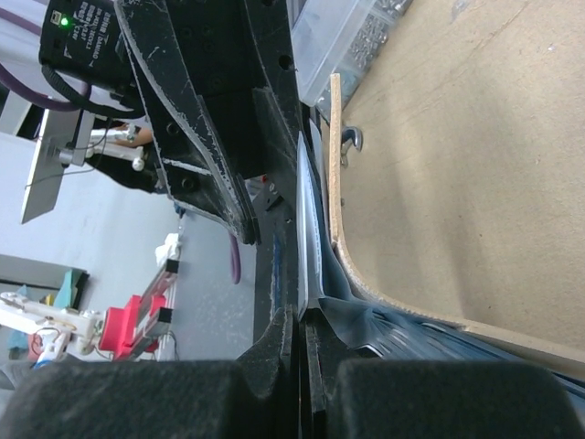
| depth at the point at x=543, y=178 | 19 centimetres |
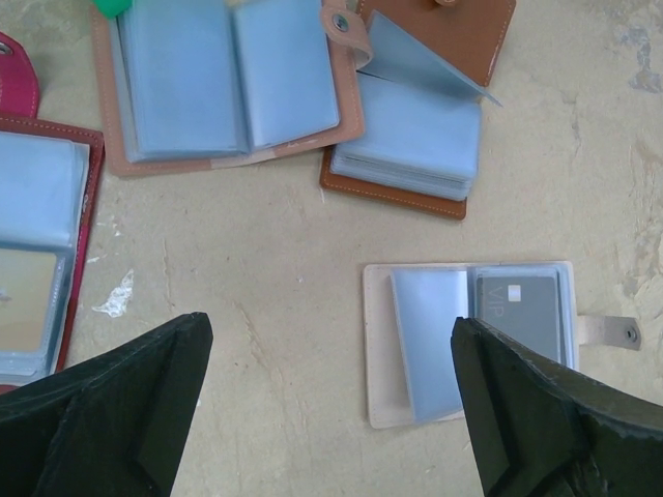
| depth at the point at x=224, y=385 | 28 centimetres |
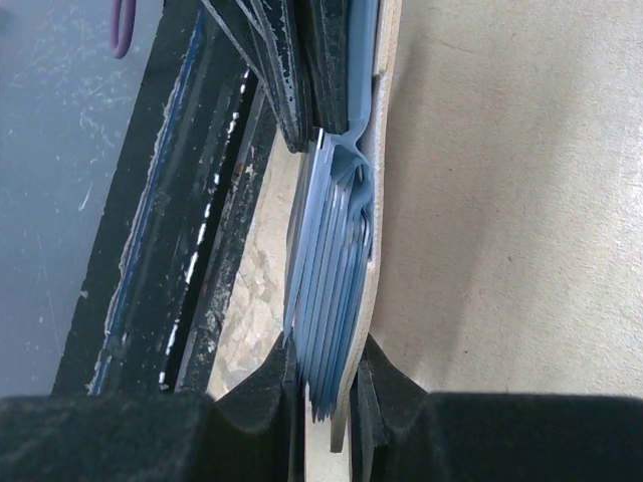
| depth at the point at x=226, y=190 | 27 centimetres |
